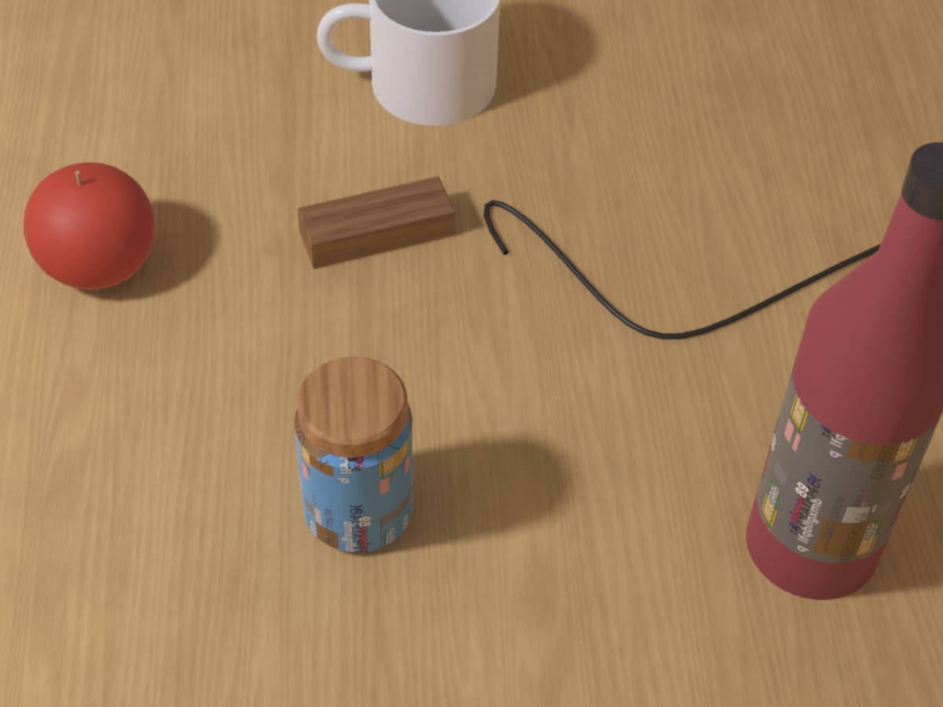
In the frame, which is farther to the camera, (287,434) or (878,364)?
(287,434)

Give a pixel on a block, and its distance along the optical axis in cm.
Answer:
[376,221], 103.8 cm

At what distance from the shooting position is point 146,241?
1.00 m

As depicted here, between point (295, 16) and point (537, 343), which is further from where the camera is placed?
point (295, 16)

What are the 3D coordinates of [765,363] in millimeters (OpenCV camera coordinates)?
(182, 6, 1006)

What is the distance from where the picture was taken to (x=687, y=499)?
0.94 m

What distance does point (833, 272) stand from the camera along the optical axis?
41.39 inches

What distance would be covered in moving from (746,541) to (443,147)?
360 millimetres

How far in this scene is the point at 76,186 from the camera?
0.98m

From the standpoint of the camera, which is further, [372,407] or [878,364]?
[372,407]

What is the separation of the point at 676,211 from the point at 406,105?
200 mm

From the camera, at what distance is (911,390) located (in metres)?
0.76

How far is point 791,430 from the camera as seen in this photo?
0.82m

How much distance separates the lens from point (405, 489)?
887mm

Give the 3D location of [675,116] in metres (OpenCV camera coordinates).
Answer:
(0.143, -0.166, 1.141)

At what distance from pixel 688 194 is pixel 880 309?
36.8 cm

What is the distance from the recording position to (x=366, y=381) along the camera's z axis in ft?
2.80

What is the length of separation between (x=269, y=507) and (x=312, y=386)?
113 millimetres

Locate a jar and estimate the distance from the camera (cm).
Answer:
[355,453], 83.6 cm
